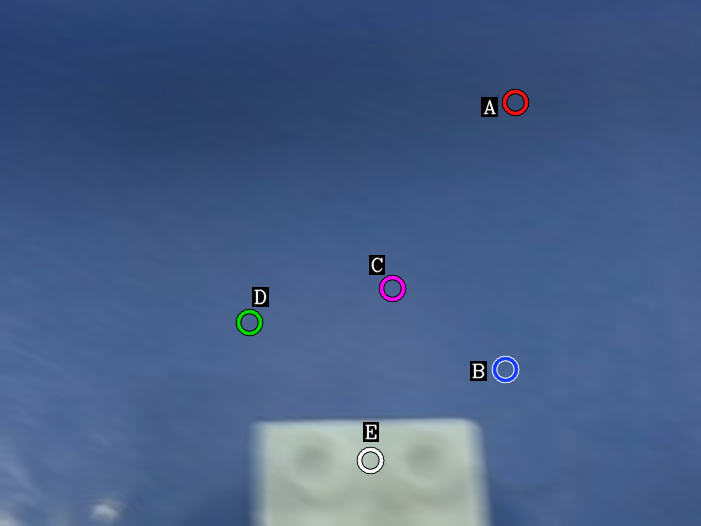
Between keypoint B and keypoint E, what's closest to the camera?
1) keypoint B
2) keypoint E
2) keypoint E
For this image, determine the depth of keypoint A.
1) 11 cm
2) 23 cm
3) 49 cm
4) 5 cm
2) 23 cm
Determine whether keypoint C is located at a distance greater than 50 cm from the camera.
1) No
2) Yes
1) No
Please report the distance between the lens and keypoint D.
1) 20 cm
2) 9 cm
1) 20 cm
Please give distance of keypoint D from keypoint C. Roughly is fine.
3 cm.
